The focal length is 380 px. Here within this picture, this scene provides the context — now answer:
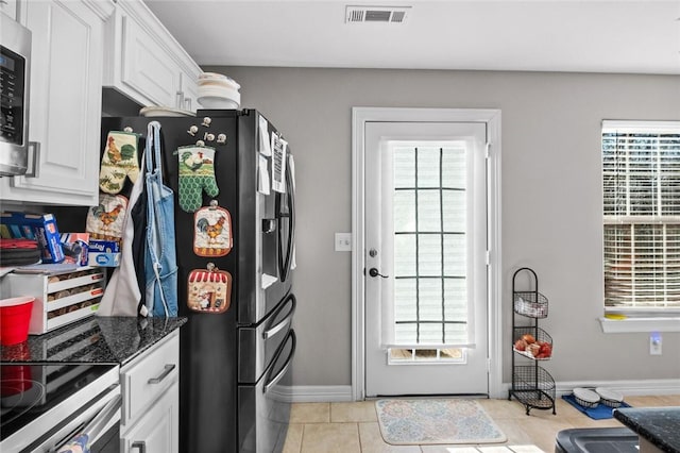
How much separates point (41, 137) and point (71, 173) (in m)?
0.18

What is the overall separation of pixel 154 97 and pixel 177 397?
144cm

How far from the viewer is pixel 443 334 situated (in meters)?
2.77

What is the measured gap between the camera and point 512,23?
2160mm

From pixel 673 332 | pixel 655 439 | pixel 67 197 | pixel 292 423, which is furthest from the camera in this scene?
pixel 673 332

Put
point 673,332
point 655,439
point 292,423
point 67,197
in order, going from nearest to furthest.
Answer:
point 655,439 < point 67,197 < point 292,423 < point 673,332

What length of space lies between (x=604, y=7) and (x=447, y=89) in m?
1.01

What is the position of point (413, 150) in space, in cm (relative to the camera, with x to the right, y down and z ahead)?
(55, -56, 278)

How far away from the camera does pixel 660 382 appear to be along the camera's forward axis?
9.32 feet

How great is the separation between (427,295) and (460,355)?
1.72 feet

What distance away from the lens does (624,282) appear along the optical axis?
2910mm

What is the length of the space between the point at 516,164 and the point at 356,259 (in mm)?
1403

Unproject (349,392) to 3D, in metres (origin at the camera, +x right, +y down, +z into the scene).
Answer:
(0.07, 1.21, 2.73)

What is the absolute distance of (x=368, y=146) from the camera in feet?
9.06

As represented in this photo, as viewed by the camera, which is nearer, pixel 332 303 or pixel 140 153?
pixel 140 153

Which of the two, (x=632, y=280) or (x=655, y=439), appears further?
(x=632, y=280)

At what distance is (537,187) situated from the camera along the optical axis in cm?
283

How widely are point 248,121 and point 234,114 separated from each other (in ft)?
0.23

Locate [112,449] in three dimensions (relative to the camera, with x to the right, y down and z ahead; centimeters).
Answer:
(-64, 63, 106)

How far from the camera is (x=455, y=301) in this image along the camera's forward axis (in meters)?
2.78

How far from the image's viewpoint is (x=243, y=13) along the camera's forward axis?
6.78 feet

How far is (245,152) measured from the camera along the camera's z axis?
5.40ft

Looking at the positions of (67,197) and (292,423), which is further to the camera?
(292,423)
